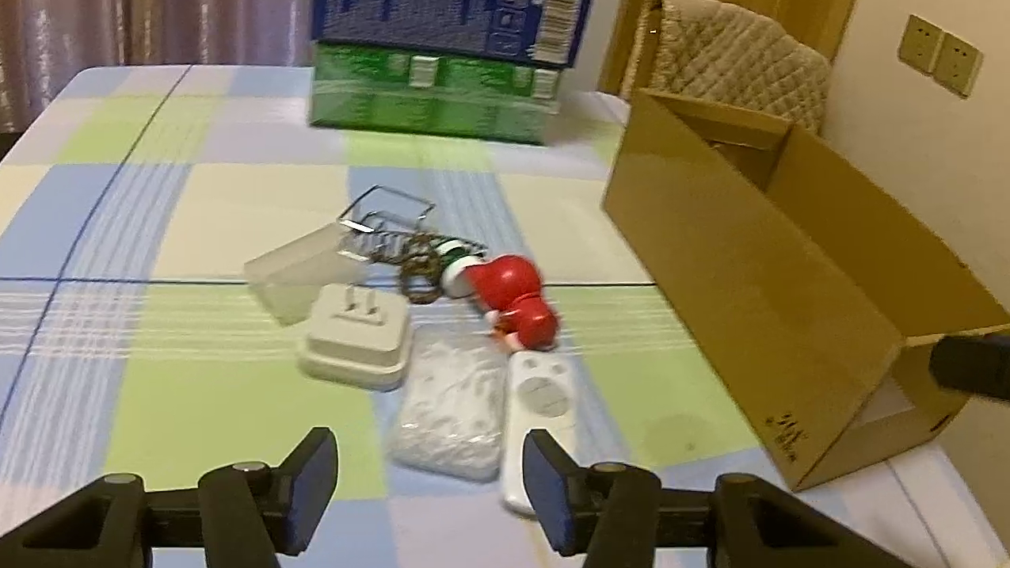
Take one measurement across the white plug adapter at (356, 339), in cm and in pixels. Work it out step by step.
Real size ≈ 6.1 cm
Edge pixels: (348, 385), (367, 288)
Size in the image = √((367 − 348)² + (385 − 288)²) = 99 px
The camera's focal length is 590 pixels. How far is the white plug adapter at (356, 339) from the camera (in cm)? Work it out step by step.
Depth = focal length × real size / size in the image = 590 × 6.1 / 99 = 36.4 cm
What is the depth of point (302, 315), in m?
0.383
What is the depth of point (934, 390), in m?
0.289
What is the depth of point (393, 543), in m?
0.267
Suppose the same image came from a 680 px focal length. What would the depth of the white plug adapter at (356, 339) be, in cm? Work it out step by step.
Depth = focal length × real size / size in the image = 680 × 6.1 / 99 = 41.9 cm
